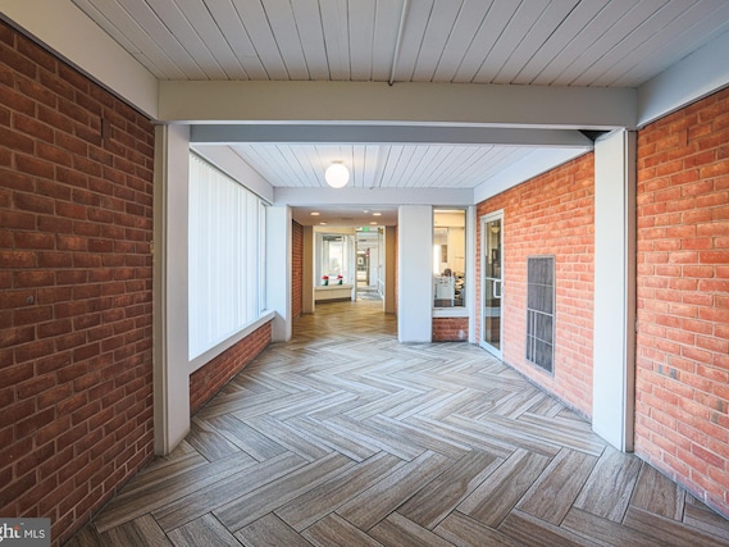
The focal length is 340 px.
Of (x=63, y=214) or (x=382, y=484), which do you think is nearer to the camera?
(x=63, y=214)

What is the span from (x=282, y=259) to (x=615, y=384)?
185 inches

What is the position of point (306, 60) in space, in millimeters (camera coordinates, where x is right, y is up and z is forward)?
(-327, 1217, 1969)

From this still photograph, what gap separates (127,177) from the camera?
2.05 meters

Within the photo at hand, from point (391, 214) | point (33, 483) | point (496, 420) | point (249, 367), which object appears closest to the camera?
point (33, 483)

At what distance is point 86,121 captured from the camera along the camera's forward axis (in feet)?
5.71

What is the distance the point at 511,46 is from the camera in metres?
1.81

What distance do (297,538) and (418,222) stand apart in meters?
4.59

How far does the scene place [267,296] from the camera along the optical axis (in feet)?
19.0

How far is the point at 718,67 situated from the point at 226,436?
3.78 meters

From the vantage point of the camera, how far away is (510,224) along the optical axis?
437 cm

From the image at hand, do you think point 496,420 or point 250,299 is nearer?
point 496,420

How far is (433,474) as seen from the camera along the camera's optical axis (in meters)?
2.16

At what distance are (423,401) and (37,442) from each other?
272 centimetres

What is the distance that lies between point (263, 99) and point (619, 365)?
2993 millimetres

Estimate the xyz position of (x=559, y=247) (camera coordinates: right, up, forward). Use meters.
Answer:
(1.90, 0.25, 3.30)

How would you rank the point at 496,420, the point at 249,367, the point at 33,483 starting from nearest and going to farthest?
1. the point at 33,483
2. the point at 496,420
3. the point at 249,367

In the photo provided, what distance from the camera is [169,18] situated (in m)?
1.65

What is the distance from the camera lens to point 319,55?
1917 millimetres

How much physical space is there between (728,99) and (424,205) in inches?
153

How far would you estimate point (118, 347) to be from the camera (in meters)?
1.98

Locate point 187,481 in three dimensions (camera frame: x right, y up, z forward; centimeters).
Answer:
(-107, -126, 210)

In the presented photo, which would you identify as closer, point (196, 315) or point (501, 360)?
point (196, 315)
